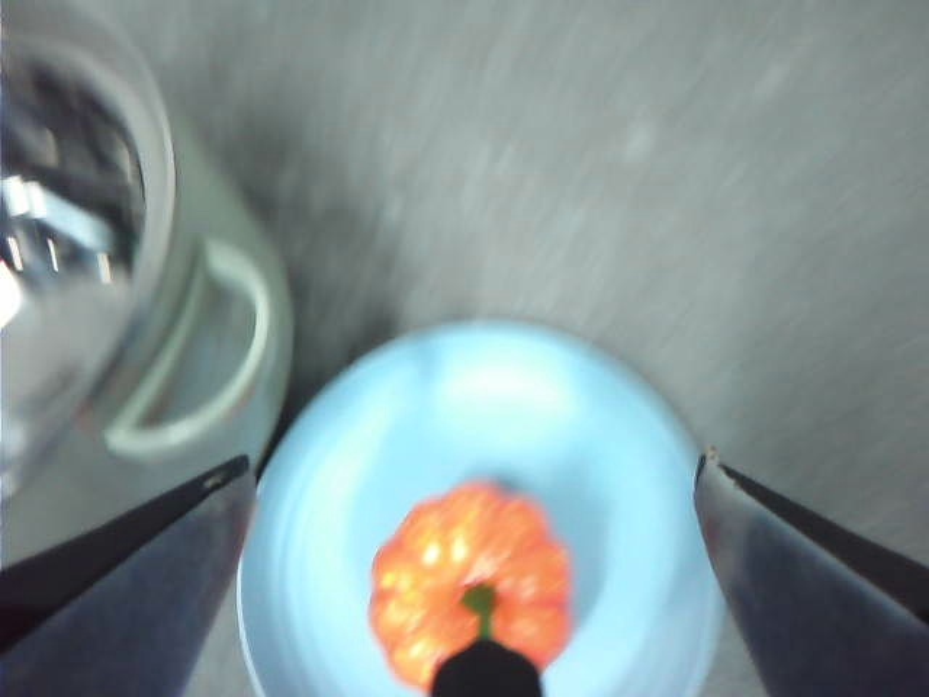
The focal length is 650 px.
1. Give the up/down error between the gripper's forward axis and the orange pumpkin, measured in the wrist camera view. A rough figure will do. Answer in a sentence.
Seen from the wrist camera, the orange pumpkin sits off the gripper axis vertically, at 88 mm down.
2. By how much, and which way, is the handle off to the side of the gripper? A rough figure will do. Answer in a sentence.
The lateral shift required before the jaws line up with the handle is 106 mm left.
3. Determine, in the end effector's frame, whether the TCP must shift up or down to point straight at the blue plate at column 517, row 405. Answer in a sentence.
In the tool frame, the vertical direction toward the blue plate at column 517, row 405 is down.
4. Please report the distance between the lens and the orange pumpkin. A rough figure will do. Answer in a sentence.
The orange pumpkin lies at roughly 237 mm from the camera.
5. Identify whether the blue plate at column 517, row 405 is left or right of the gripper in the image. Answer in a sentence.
Relative to the end effector, the blue plate falls on the right.
